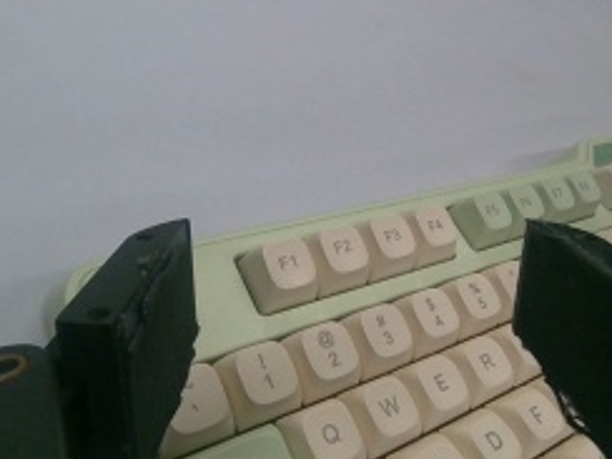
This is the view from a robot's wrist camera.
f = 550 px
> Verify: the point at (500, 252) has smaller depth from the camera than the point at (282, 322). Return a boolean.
false
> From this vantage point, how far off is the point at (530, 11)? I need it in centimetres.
45 cm
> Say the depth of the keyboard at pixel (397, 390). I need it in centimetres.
14 cm
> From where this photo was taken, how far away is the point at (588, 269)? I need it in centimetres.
8 cm
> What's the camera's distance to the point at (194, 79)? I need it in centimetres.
26 cm
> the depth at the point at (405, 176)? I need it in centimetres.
26 cm
